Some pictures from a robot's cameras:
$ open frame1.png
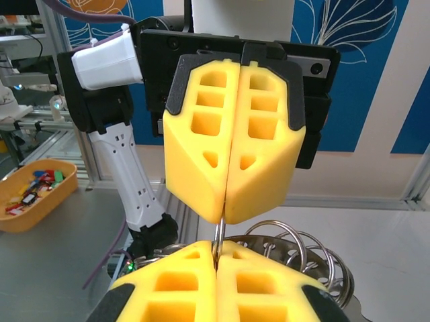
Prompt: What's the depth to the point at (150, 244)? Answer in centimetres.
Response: around 48.3 cm

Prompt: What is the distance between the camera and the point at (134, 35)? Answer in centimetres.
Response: around 27.2 cm

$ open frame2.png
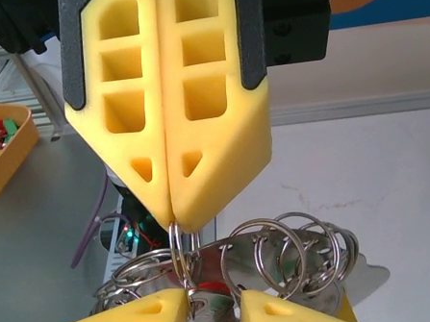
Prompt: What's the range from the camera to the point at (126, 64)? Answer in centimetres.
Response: around 9.6 cm

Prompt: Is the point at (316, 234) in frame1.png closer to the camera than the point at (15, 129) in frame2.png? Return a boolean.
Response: true

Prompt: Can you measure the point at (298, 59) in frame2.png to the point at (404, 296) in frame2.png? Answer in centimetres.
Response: around 45.6 cm

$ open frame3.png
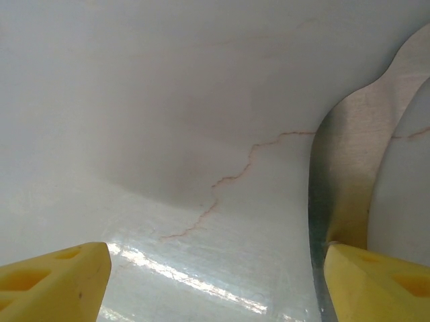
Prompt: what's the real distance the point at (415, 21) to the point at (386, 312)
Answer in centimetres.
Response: around 7.9 cm

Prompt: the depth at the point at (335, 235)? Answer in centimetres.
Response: around 9.4 cm

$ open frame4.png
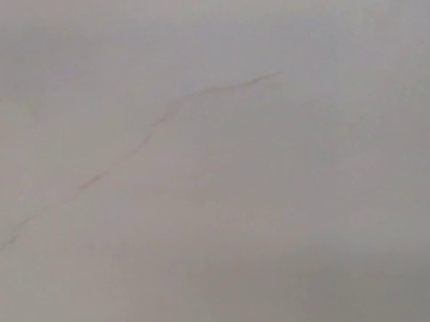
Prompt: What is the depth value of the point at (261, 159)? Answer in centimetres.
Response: around 39.2 cm

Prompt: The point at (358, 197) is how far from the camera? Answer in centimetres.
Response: around 36.3 cm

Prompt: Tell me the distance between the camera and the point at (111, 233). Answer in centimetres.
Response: around 37.3 cm

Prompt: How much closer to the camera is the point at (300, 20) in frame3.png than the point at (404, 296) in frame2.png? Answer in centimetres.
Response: 40.5 cm

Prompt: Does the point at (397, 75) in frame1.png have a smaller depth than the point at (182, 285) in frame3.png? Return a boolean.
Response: false

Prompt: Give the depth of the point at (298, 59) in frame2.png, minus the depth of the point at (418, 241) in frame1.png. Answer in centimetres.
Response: -51.7 cm

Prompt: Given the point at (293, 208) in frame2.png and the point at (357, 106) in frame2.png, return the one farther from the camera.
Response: the point at (357, 106) in frame2.png

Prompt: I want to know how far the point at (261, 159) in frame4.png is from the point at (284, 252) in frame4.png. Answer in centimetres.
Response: around 6.7 cm

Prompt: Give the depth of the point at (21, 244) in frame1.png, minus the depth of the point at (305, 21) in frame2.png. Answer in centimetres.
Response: 48.9 cm

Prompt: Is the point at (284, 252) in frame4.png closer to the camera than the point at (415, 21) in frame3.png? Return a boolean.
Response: false

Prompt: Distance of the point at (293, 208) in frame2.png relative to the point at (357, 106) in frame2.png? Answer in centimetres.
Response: around 30.1 cm

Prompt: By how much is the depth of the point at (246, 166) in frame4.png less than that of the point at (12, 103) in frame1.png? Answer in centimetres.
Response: 72.3 cm

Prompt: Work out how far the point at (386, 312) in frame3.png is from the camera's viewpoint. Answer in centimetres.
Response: around 6.2 cm

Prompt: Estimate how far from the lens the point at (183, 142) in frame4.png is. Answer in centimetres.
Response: around 41.1 cm

